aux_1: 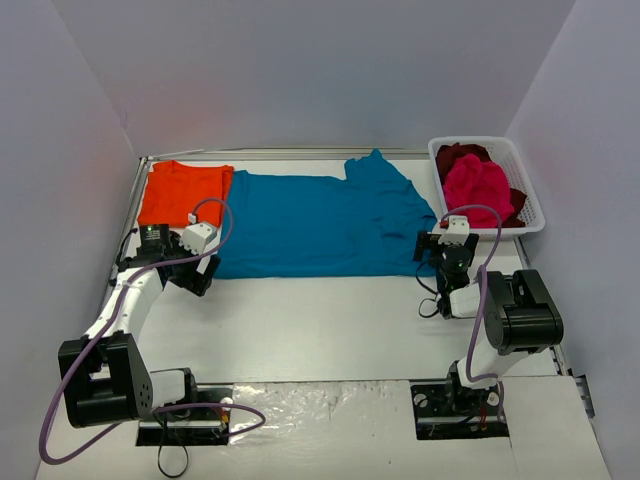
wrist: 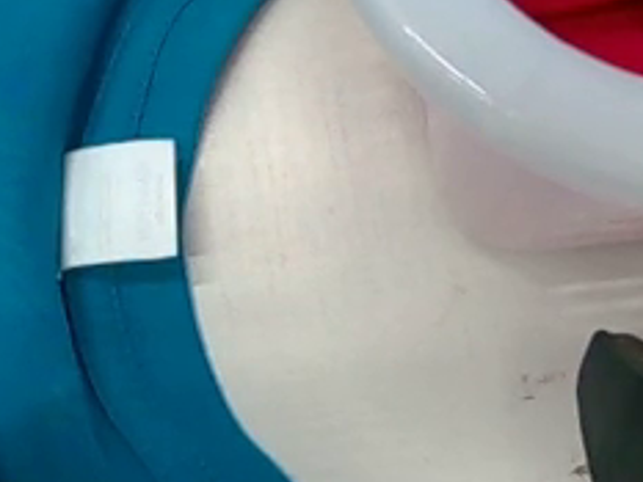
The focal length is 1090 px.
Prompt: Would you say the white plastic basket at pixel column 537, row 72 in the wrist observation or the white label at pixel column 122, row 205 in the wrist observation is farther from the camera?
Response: the white label

